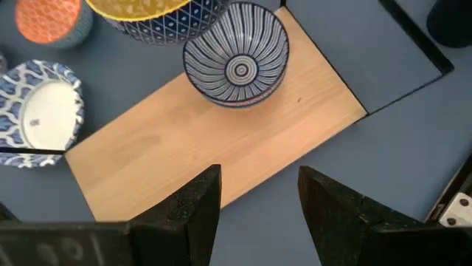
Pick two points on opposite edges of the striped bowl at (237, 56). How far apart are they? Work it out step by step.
Actual span ≈ 11.8 cm
Opposite edges: (201, 92), (281, 23)
Apparent span = √((281 - 201)² + (92 - 23)²) = 106 px
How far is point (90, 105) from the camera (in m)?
0.421
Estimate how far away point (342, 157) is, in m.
0.356
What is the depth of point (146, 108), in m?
0.365
